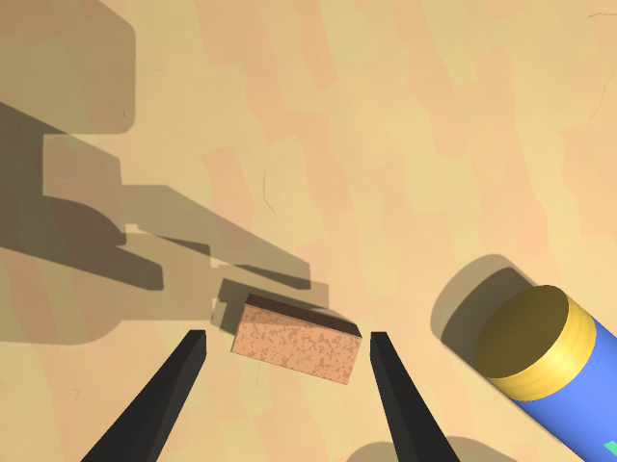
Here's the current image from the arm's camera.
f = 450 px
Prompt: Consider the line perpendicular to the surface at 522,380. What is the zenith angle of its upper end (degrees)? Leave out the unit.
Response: 40

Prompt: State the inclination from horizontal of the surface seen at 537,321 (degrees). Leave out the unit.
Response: 90

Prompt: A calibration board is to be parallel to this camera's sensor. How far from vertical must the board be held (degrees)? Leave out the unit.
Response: 85

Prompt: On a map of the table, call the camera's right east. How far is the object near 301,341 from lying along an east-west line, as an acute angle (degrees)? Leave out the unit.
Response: 17

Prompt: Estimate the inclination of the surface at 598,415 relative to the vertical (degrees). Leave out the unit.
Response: 74

